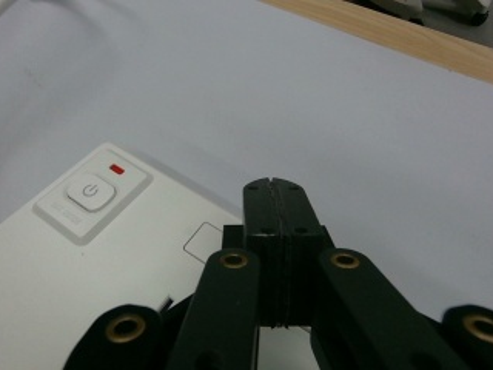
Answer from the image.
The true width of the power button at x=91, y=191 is 1.2 centimetres.
